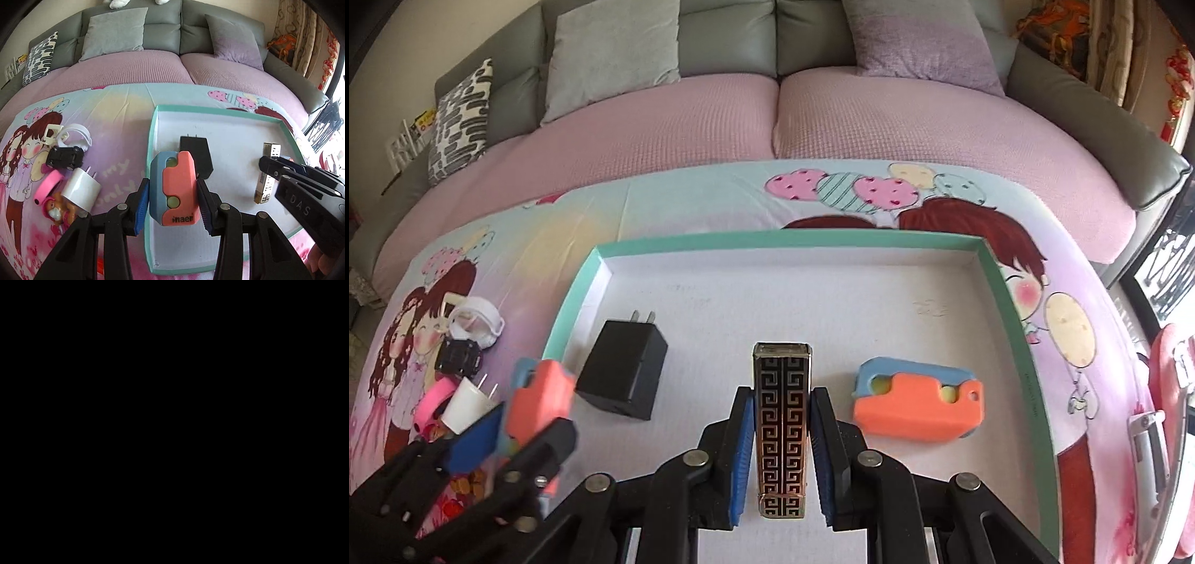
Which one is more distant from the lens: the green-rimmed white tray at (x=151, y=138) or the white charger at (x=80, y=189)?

the green-rimmed white tray

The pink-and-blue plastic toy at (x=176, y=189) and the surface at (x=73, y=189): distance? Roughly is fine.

around 11cm

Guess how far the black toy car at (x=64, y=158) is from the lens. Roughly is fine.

around 14cm

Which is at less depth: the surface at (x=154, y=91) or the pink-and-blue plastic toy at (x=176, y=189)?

the pink-and-blue plastic toy at (x=176, y=189)

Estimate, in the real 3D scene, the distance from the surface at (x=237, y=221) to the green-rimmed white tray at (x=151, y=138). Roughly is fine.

around 14cm

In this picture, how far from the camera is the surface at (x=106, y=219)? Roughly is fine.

around 6cm

